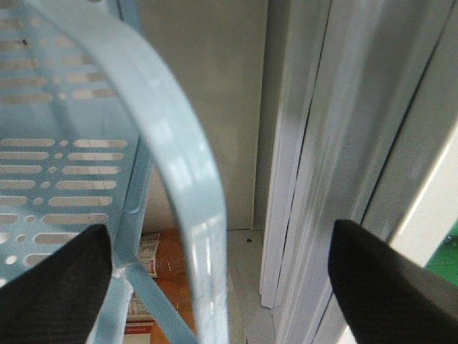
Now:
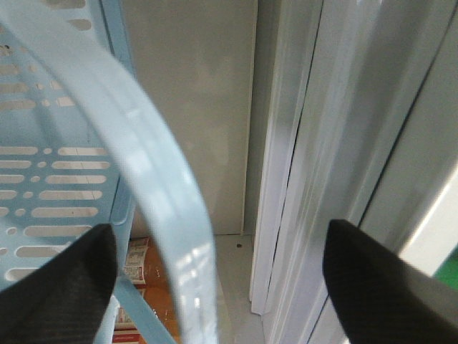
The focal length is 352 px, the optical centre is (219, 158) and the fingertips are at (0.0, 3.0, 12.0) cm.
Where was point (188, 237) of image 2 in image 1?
[204, 204]
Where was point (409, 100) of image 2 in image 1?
[413, 84]
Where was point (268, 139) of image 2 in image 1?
[278, 129]
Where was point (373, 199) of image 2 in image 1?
[377, 188]
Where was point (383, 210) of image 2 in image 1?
[385, 199]
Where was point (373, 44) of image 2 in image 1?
[381, 29]
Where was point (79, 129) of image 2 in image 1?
[94, 121]
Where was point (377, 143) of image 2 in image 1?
[384, 127]
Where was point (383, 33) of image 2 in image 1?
[389, 18]
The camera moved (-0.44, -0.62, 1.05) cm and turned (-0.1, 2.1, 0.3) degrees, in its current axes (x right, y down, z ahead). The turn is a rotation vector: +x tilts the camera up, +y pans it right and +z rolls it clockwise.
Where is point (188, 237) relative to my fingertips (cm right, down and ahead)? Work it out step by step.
Same point in image 1: (204, 204)
Lens distortion: small
With the camera's turn undone = (204, 204) rotated by (0.1, -2.1, -0.3) degrees = (191, 204)
Shift in y = 204 - 237 = -33 px
Pixels from centre = 204 - 158 = 46 px
Depth = (focal length * move down - pixels from centre * move ahead) / shift = (352 * (-0.62) - 46 * 1.05) / (-33) = (-218.24 - 48.3) / (-33) = -266.54 / (-33) = 8.1 cm
Right of the camera = (x - centre x) * depth / focal length = (188 - 219) * 8.1 / 352 = -0.7 cm
Down from the camera = (y - centre y) * depth / focal length = (237 - 158) * 8.1 / 352 = 1.8 cm
Offset = (right, down, depth) - fingertips = (-0.7, 1.8, 8.1) - (0.0, 3.0, 12.0) = (-0.7, -1.2, -3.9) cm
Between the fingers? no
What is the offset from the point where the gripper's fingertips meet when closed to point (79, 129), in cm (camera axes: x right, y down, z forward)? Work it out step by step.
Same point in image 1: (94, 121)
Lens distortion: small
With the camera's turn undone = (94, 121) rotated by (0.1, -2.1, -0.3) degrees = (79, 121)
Shift in y = 121 - 129 = -8 px, too small to triangulate
Depth ≈ 33.8 cm
Right of the camera = (x - centre x) * depth / focal length = (79 - 219) * 33.8 / 352 = -13.4 cm
Down from the camera = (y - centre y) * depth / focal length = (129 - 158) * 33.8 / 352 = -2.8 cm
Offset = (right, down, depth) - fingertips = (-13.4, -2.8, 33.8) - (0.0, 3.0, 12.0) = (-13.4, -5.8, 21.8) cm
Between the fingers? no
